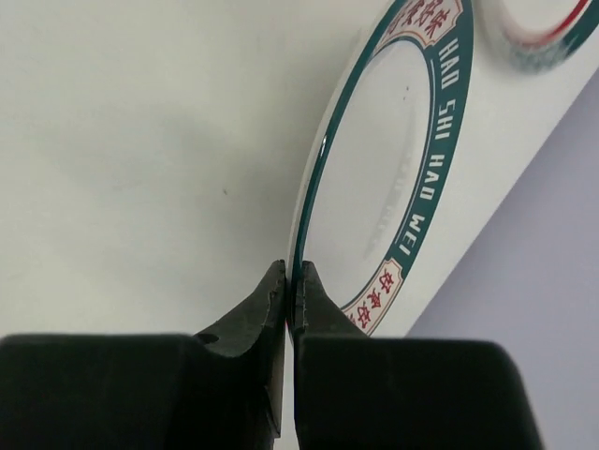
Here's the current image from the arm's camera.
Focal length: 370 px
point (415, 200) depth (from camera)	0.244 metres.
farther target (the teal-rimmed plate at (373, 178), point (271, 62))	The teal-rimmed plate at (373, 178).
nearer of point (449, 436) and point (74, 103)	Point (449, 436).
